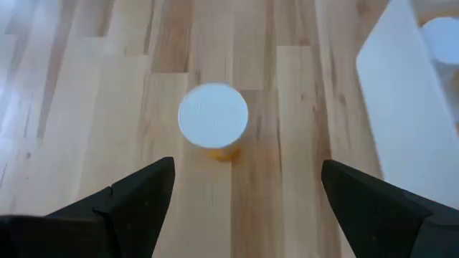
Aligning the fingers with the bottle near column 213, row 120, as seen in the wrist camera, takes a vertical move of 0.011m up.
